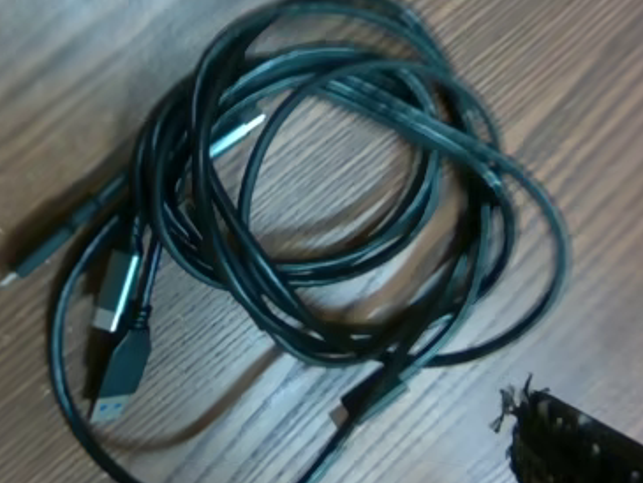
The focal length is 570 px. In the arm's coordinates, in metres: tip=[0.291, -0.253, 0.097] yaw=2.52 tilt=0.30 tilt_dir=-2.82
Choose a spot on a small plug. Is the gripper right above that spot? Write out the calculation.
Small plug: at (125, 365)
Going straight down, the gripper lands at: (188, 258)
Gap right in the picture ≈ -0.021 m
Gap up in the picture ≈ -0.040 m
Picture right, in the arm's axes = (cos(yaw), sin(yaw)) = (cos(2.52), sin(2.52)) = (-0.813, 0.582)
Picture up, in the arm's axes = (-sin(yaw), cos(yaw)) = (-0.582, -0.813)
Move = gap right × picture right + gap up × picture up = -0.021 × (-0.813, 0.582) + (-0.040) × (-0.582, -0.813) = (0.040, 0.020) m
Goal = tip + move = (0.291, -0.253) + (0.040, 0.020) = (0.331, -0.233) m
Distance to move = √(0.040² + 0.020²) = 0.045 m
Lined up (within 0.02 m)? 0.045 ≥ 0.02, so no
